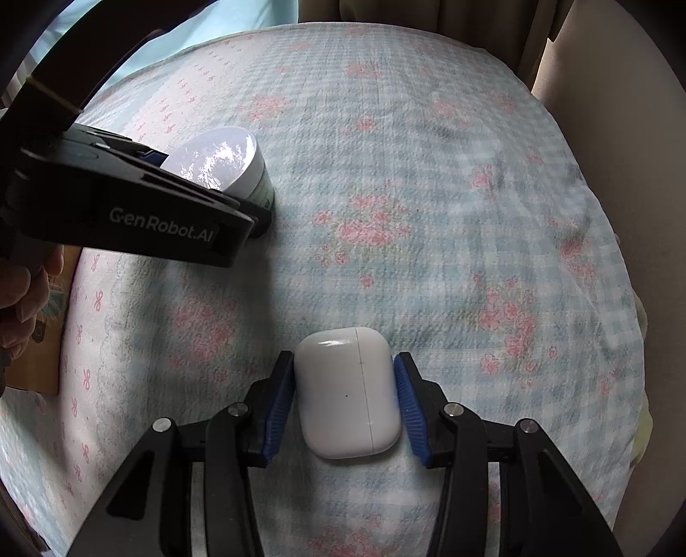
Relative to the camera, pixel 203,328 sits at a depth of 5.2 inches.
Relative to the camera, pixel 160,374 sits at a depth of 4.8 inches.
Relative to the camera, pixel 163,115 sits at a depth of 8.3 inches.
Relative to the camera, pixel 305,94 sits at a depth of 8.0 inches.
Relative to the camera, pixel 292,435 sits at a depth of 4.4 inches.
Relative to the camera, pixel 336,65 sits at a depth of 9.1 inches.
